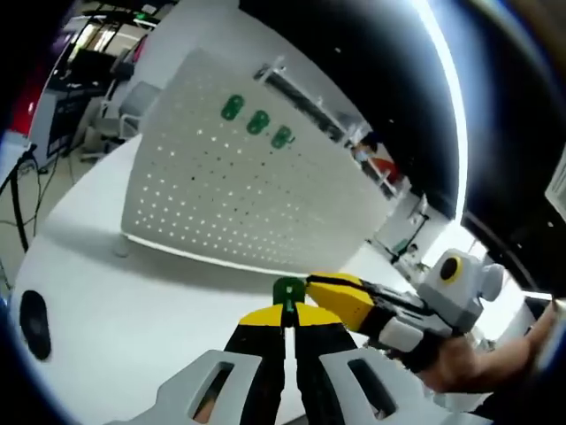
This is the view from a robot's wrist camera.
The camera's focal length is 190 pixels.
Input: Say the depth of the perforated mounting plate at (248,199). Report lengths in cm.
Output: 36.4
Input: The spot at pixel (325,227) and the spot at pixel (209,226): which one is nearer to the camera?
Output: spot at pixel (209,226)
Input: Give me the depth of the spot at pixel (324,99). Report lengths in cm.
Output: 266.0
Input: What is the depth value of the small green hook at (288,290) (cm)?
Output: 12.4
